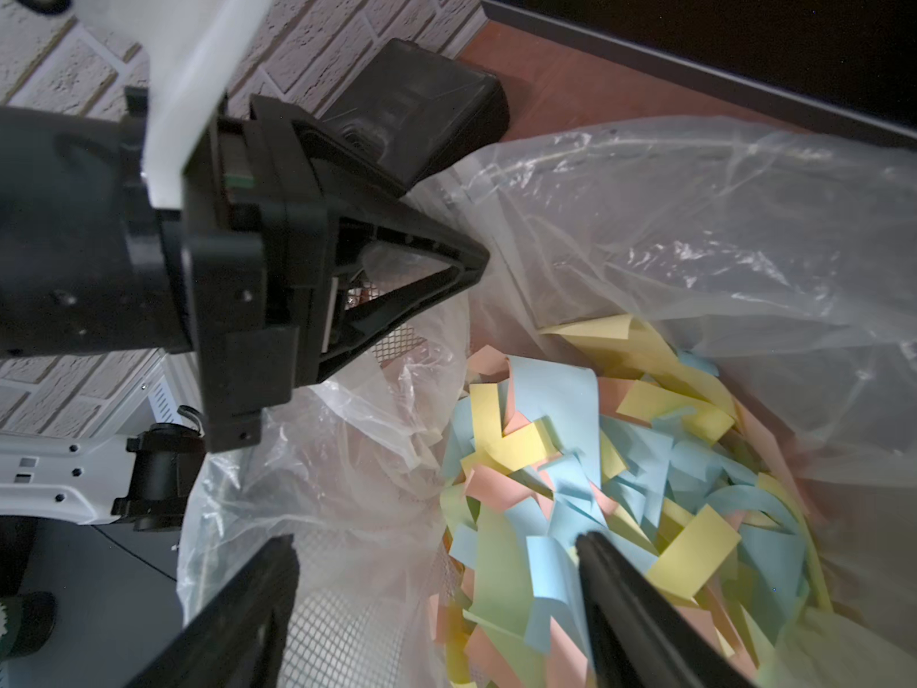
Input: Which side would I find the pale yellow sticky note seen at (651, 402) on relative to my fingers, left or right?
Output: Right
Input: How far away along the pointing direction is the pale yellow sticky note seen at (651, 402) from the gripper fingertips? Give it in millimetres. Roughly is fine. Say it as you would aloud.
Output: One hundred one millimetres
